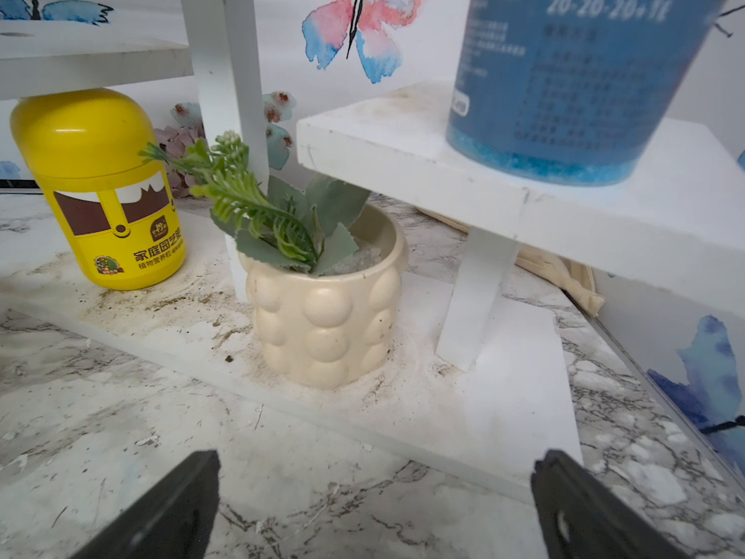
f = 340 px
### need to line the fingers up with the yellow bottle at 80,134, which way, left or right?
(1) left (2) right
(1)

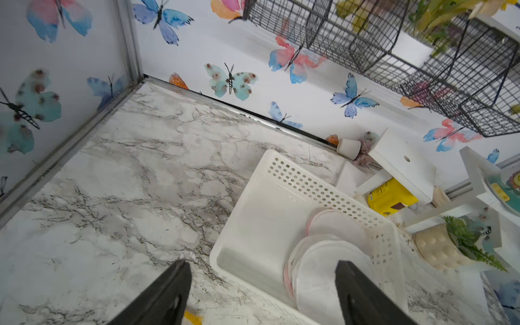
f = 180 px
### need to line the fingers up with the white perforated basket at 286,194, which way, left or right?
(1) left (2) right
(2)

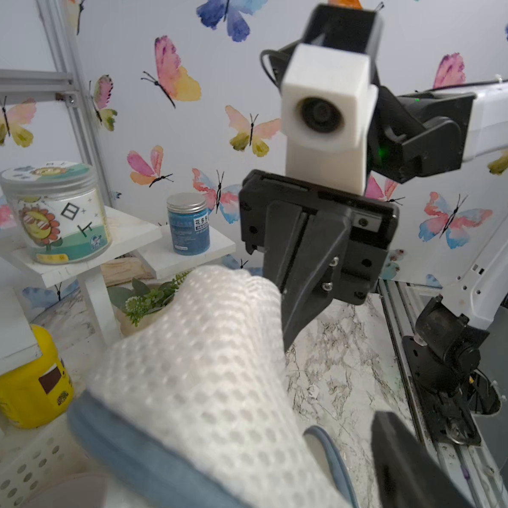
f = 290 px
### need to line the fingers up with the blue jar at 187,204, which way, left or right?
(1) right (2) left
(2)

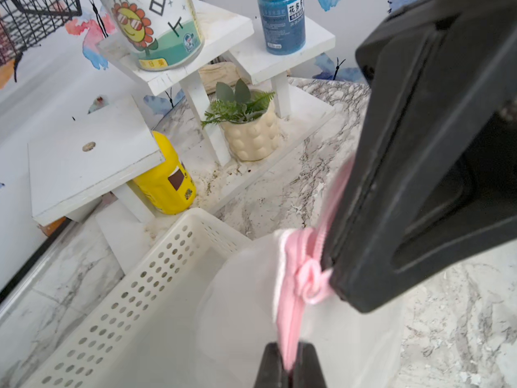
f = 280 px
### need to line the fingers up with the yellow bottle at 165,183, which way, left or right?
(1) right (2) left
(2)

